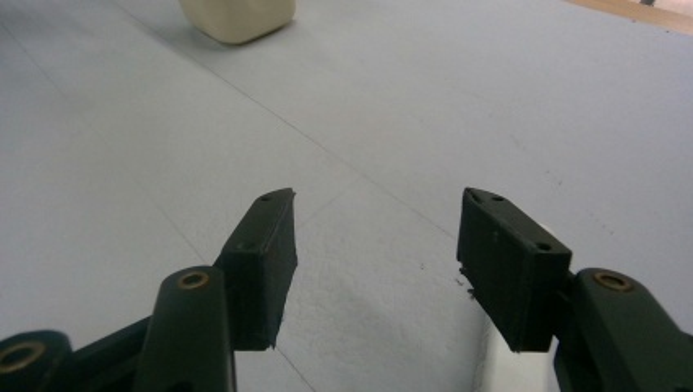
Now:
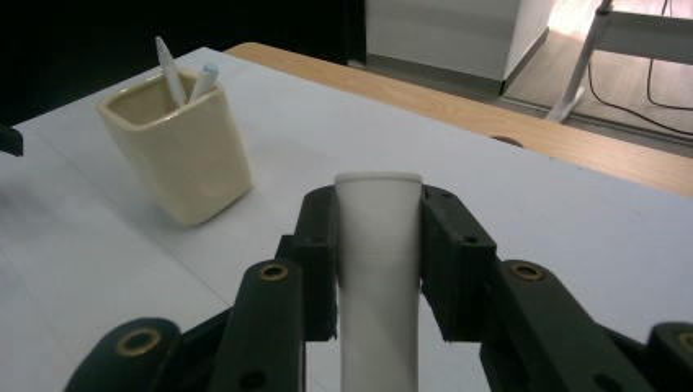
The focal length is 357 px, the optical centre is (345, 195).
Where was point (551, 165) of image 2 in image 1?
[633, 30]
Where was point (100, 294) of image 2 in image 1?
[132, 93]
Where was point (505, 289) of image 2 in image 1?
on the gripper
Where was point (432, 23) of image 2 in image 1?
out of view
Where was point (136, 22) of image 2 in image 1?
out of view
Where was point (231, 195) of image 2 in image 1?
[275, 18]
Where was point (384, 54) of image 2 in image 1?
out of view
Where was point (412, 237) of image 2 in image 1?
moved
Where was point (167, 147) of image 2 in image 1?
out of view
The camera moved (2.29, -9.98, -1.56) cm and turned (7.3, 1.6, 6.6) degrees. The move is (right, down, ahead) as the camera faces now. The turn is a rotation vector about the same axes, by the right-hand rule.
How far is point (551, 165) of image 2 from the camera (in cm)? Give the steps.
Same point in image 1: (633, 30)
Lens distortion: small
Corrected for the turn = (633, 30) rotated by (-7.3, -1.6, -6.6) degrees = (586, 57)
Parallax in y = 57 - 165 = -108 px
Pixels from centre = 57 - 195 = -138 px
Depth = (focal length × move down - pixels from centre × move ahead) / parallax = (357 × (-9.98) - (-138) × (-1.56)) / (-108) = (-3562.86 - 215.28) / (-108) = -3778.14 / (-108) = 35.0 cm
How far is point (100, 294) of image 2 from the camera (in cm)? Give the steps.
Same point in image 1: (132, 93)
Lens distortion: small
Corrected for the turn = (132, 93) rotated by (-7.3, -1.6, -6.6) degrees = (116, 165)
Parallax in y = 165 - 294 = -129 px
Pixels from centre = 165 - 195 = -30 px
Depth = (focal length × move down - pixels from centre × move ahead) / parallax = (357 × (-9.98) - (-30) × (-1.56)) / (-129) = (-3562.86 - 46.8) / (-129) = -3609.66 / (-129) = 28.0 cm
